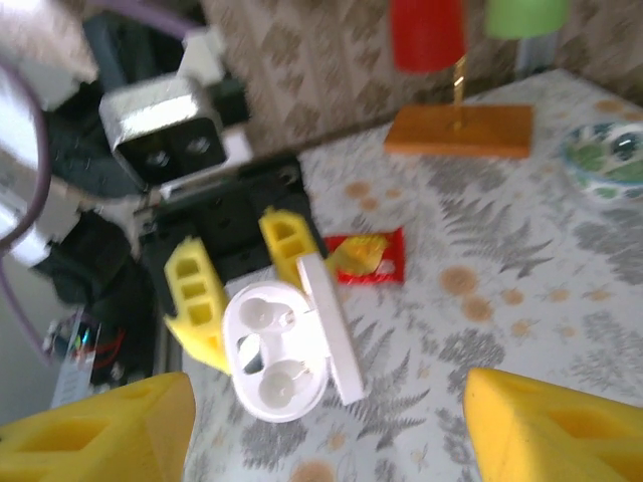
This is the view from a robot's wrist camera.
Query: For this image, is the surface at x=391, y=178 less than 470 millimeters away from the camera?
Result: no
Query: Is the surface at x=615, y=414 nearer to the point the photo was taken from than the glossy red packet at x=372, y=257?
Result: yes
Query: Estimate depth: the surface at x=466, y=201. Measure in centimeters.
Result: I'd say 51.8 centimeters.
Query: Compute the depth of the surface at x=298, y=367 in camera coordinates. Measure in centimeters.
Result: Estimated at 16.2 centimeters.
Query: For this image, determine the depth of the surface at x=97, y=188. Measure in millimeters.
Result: 289 millimeters, roughly.
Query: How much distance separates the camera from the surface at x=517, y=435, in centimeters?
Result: Roughly 7.0 centimeters from the viewpoint.
